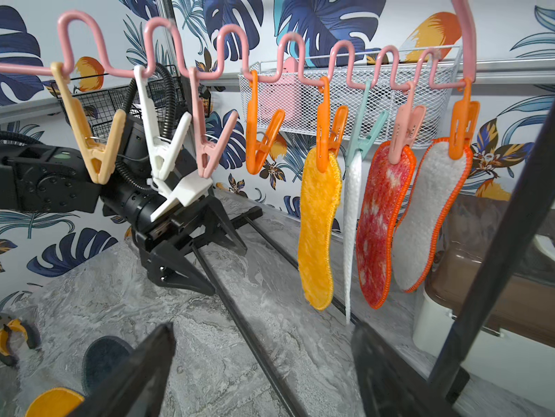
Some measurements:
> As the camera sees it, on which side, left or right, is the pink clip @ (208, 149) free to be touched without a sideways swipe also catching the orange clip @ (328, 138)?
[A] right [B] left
B
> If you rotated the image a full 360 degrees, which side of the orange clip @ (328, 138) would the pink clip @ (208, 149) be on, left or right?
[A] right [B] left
B
